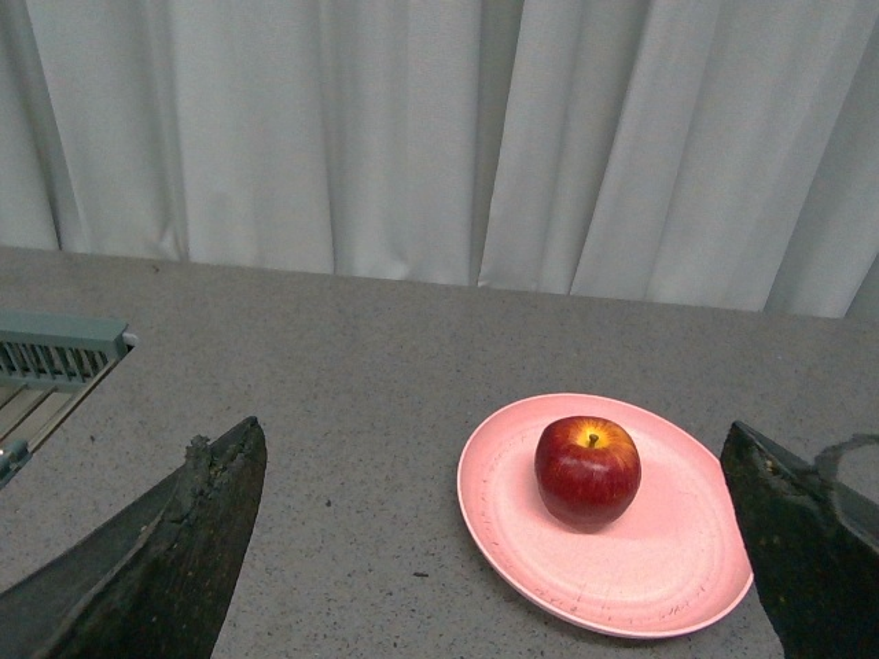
Query: Judging by the image, how wide do you think the apple @ (x=588, y=471) is?
Result: 7 cm.
Query: If I drew a straight line from the plate @ (x=661, y=563) to the apple @ (x=588, y=471), how long would it be?
Result: 9 cm.
Query: The slatted grey fixture @ (x=55, y=359) is how far from the camera?
Result: 62 cm.
